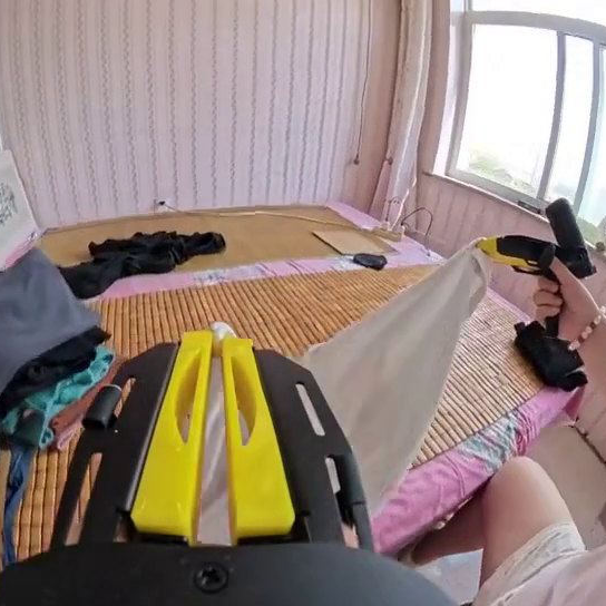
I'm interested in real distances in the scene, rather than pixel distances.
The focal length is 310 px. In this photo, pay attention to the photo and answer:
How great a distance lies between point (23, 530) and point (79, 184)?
1.99 m

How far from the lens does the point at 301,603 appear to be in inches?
1.53

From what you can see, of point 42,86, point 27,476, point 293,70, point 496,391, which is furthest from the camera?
point 293,70

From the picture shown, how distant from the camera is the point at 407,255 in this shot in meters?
1.74

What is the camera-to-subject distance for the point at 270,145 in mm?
2091

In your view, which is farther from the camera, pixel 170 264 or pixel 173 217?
pixel 173 217

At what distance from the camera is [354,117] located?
224.7 centimetres

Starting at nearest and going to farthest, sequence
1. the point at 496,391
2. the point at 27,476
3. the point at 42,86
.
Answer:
the point at 27,476, the point at 496,391, the point at 42,86

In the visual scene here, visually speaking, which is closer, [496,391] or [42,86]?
[496,391]

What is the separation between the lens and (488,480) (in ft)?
2.19

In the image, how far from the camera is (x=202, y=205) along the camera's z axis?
209.1 centimetres

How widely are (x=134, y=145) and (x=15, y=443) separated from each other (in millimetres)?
1876

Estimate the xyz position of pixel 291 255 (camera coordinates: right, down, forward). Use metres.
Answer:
(-0.052, -0.227, 1.510)

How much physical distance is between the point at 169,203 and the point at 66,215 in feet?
2.38

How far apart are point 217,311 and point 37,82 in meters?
1.82

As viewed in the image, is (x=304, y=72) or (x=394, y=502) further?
(x=304, y=72)

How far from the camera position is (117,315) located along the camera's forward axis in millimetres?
929

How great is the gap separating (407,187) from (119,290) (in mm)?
2234

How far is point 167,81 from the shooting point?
1.55 metres

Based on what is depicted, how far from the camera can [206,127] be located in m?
1.83

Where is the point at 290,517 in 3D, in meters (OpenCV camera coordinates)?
(-0.001, 0.046, 0.059)

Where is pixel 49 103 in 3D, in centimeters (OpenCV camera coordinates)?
(-140.1, -127.0, 123.8)

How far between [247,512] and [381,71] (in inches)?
113.01
